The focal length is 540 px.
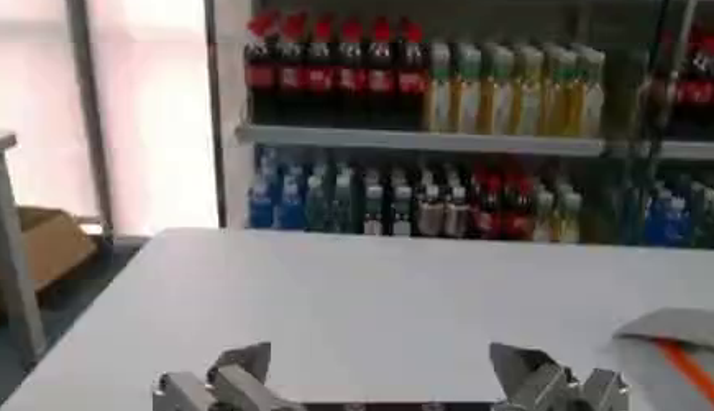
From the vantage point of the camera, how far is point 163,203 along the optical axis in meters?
2.07

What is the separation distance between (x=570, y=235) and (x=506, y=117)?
35.4 centimetres

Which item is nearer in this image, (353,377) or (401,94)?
(353,377)

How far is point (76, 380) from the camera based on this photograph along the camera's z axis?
1.202 feet

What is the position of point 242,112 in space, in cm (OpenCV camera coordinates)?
(-28.2, -22.6, 133.1)

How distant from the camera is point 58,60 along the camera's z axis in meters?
1.89

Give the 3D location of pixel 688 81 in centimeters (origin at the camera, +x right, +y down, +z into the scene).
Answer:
(77.9, -29.0, 128.0)

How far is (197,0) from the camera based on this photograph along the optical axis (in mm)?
1801

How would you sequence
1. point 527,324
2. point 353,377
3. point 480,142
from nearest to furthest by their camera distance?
point 353,377 < point 527,324 < point 480,142

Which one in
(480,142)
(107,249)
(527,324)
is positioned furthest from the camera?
(107,249)

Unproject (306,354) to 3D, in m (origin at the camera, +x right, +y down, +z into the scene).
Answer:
(-0.039, 0.112, 0.406)

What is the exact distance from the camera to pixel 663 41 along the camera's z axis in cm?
110.3

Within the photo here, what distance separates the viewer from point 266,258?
0.54 metres

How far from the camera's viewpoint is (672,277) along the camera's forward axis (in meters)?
0.54

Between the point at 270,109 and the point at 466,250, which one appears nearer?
the point at 466,250

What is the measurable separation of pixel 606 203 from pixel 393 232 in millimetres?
521

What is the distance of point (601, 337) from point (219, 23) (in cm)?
102.9

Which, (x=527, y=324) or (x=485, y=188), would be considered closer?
(x=527, y=324)

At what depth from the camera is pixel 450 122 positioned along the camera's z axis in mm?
1314

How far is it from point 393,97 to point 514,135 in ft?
1.00

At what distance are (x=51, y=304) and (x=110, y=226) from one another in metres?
0.38

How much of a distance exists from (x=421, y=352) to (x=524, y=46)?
1123 millimetres

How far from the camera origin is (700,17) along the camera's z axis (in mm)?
1493
